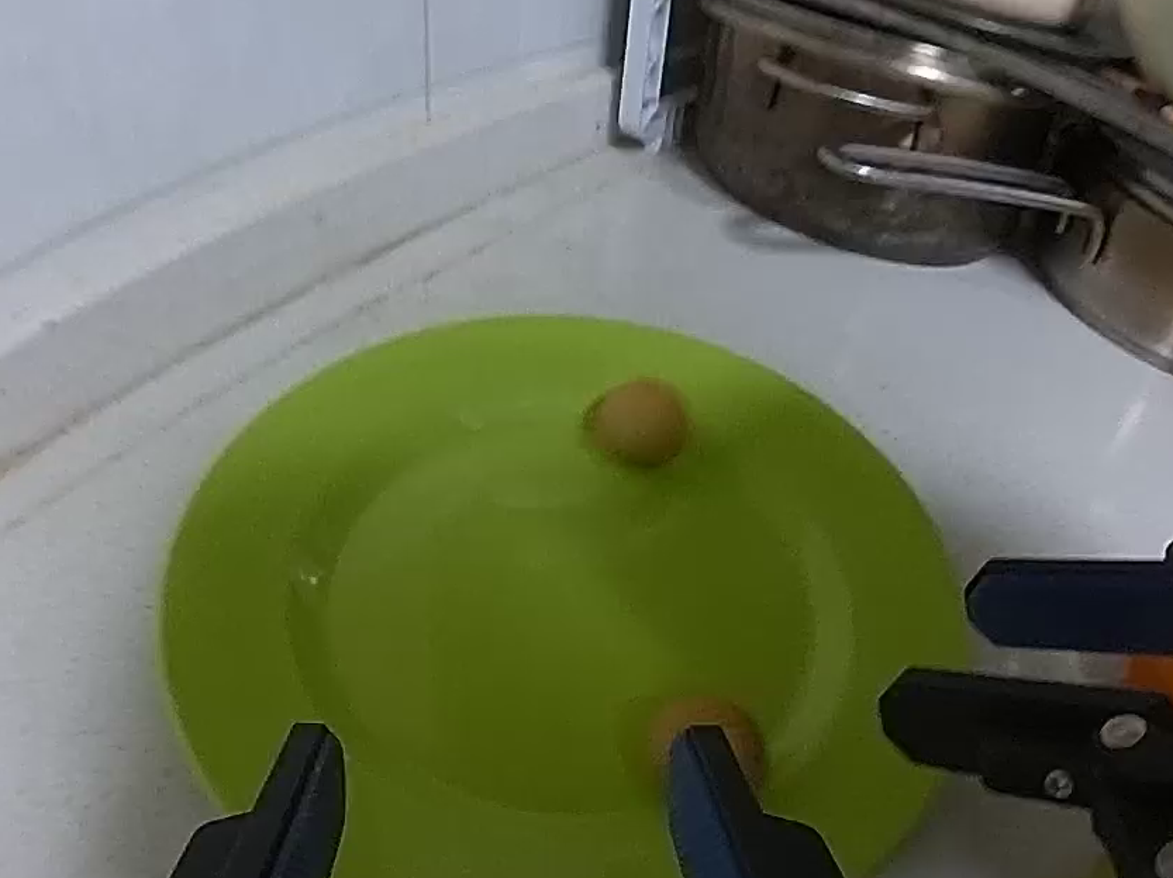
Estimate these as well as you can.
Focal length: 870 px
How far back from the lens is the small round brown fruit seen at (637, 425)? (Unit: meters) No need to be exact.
0.27
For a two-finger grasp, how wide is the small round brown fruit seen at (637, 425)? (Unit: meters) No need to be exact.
0.03
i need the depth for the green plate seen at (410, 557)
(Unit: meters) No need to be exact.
0.25
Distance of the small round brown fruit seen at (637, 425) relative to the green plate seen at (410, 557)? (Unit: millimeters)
83
